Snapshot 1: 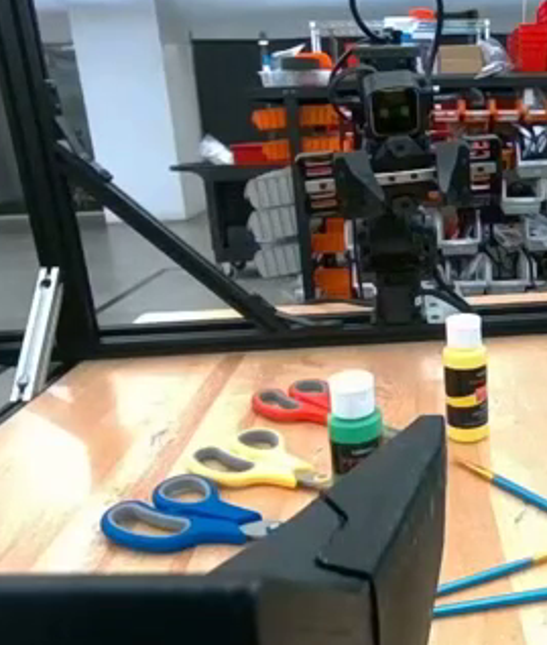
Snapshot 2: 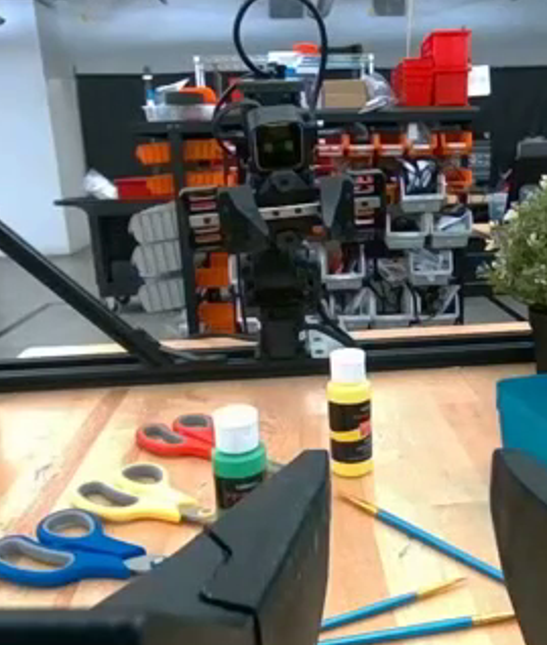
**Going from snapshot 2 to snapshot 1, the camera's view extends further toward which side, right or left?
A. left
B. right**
A. left

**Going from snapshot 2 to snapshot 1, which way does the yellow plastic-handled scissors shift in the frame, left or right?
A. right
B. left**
A. right

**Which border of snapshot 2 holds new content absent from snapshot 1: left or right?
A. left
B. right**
B. right

